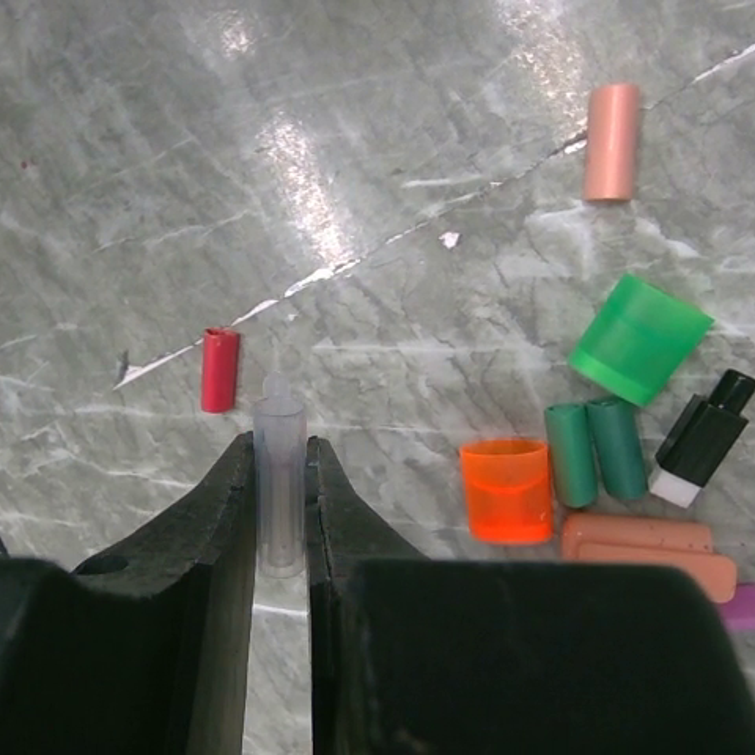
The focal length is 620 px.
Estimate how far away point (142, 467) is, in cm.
26.2
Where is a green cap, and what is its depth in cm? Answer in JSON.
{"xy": [644, 331], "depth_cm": 17.0}
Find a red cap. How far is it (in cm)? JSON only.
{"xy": [220, 346], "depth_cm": 22.7}
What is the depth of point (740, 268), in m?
0.171
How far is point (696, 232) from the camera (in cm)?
17.3
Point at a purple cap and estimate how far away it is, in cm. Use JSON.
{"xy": [749, 612], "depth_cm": 17.8}
